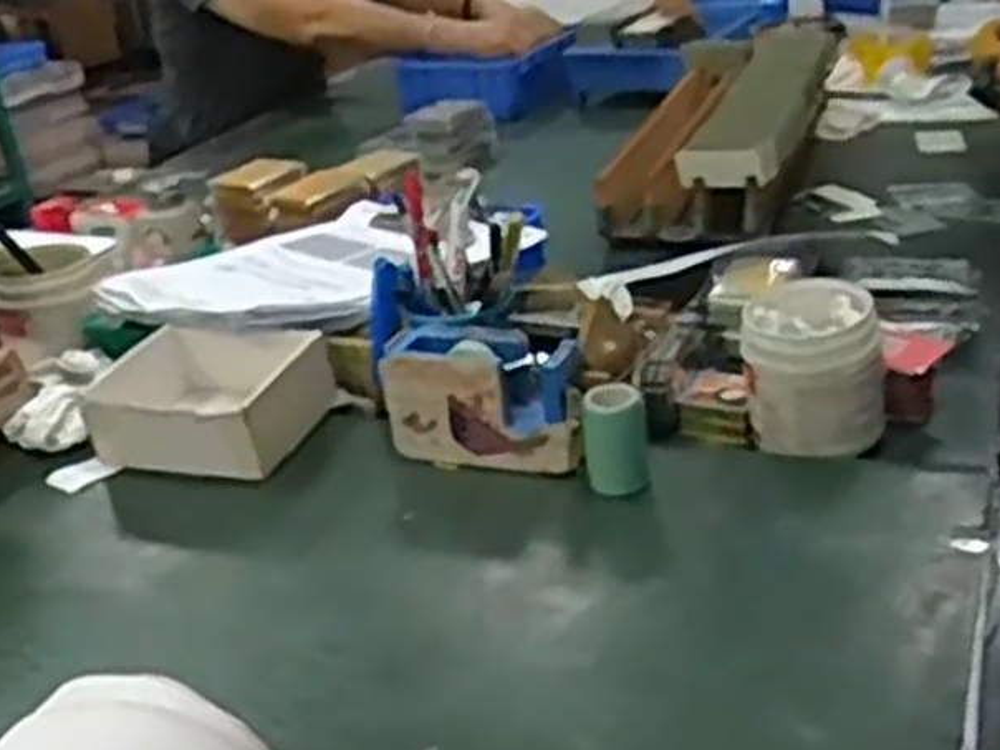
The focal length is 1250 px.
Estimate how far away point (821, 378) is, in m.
0.853
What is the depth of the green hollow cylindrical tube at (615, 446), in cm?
82.5
